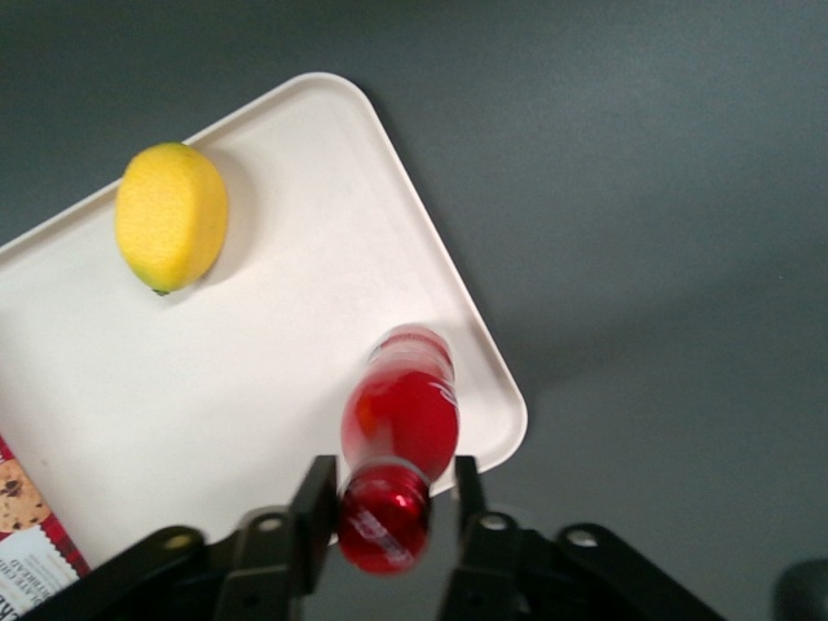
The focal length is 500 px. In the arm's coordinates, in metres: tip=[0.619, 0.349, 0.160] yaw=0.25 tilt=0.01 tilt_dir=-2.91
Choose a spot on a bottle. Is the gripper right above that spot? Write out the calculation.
Bottle: at (403, 413)
Where the gripper would land: (388, 482)
Offset right in the picture ≈ 0.004 m
Offset up in the picture ≈ 0.015 m
Picture right, in the arm's axes = (cos(yaw), sin(yaw)) = (cos(0.25), sin(0.25)) = (0.969, 0.247)
Picture up, in the arm's axes = (-sin(yaw), cos(yaw)) = (-0.247, 0.969)
Move = offset right × picture right + offset up × picture up = 0.004 × (0.969, 0.247) + 0.015 × (-0.247, 0.969) = (0.000, 0.016) m
Target = tip + move = (0.619, 0.349) + (0.000, 0.016) = (0.619, 0.365) m
Length of the move = √(0.000² + 0.016²) = 0.016 m
Lined up (within 0.02 m)? 0.016 < 0.02, so yes
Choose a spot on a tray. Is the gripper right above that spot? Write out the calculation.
Tray: at (259, 374)
Where the gripper would land: (388, 482)
Offset right in the picture ≈ -0.095 m
Offset up in the picture ≈ -0.007 m (measured parallel to the ground, though from here the point appears above the landing spot)
Picture right, in the arm's axes = (cos(yaw), sin(yaw)) = (cos(0.25), sin(0.25)) = (0.969, 0.247)
Picture up, in the arm's axes = (-sin(yaw), cos(yaw)) = (-0.247, 0.969)
Move = offset right × picture right + offset up × picture up = -0.095 × (0.969, 0.247) + (-0.007) × (-0.247, 0.969) = (-0.090, -0.030) m
Target = tip + move = (0.619, 0.349) + (-0.090, -0.030) = (0.529, 0.319) m
Length of the move = √((-0.090)² + (-0.030)²) = 0.095 m
Lined up (within 0.02 m)? 0.095 ≥ 0.02, so no
